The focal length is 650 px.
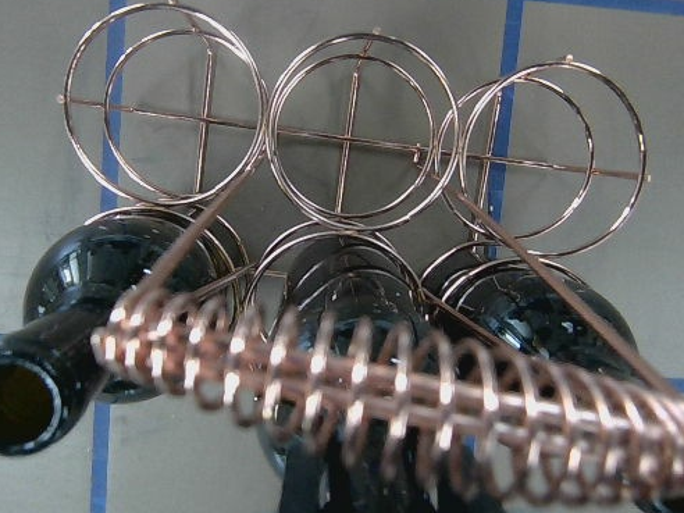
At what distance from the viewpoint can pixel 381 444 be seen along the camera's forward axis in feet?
0.499

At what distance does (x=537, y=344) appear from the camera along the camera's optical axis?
0.243 metres

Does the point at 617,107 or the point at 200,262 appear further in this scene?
the point at 617,107

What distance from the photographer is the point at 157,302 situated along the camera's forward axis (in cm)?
9.1

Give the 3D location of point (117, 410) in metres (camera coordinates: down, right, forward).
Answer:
(0.099, -0.144, 0.415)

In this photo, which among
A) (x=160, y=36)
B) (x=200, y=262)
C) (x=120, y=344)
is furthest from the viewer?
(x=160, y=36)

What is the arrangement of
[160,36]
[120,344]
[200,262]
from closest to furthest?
[120,344], [200,262], [160,36]

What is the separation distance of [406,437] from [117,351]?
0.088 meters

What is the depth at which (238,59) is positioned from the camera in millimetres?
385

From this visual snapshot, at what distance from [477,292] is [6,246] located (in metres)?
0.289

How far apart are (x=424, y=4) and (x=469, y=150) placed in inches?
3.59

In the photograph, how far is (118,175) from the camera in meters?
0.393

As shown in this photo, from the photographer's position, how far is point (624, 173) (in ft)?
1.324

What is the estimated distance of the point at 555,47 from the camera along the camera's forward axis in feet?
1.291

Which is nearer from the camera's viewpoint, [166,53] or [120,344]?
[120,344]

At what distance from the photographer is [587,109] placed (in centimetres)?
40.1

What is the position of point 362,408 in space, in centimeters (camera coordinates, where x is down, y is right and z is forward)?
(2.0, 0.3, 8.7)

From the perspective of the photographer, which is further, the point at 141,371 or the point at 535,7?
the point at 535,7

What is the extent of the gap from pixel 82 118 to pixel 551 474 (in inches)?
14.35

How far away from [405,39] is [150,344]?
0.339 metres

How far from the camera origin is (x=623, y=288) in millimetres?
420

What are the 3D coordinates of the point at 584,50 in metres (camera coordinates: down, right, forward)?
(-0.126, 0.148, 0.395)
